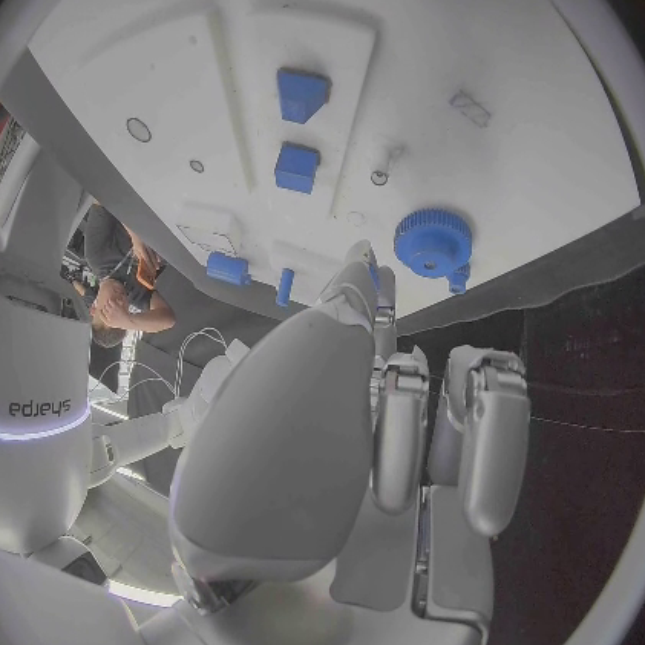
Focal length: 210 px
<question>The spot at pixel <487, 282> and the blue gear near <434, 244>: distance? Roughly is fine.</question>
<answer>~11 centimetres</answer>
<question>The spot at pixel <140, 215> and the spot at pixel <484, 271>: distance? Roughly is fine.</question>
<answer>~45 centimetres</answer>
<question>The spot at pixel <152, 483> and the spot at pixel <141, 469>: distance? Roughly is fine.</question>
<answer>~11 centimetres</answer>
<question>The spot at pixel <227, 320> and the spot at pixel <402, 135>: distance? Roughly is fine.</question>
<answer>~119 centimetres</answer>
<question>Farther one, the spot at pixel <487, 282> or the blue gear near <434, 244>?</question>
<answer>the spot at pixel <487, 282></answer>
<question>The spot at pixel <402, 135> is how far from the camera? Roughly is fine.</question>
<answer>~9 centimetres</answer>
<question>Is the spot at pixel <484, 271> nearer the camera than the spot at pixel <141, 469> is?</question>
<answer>yes</answer>
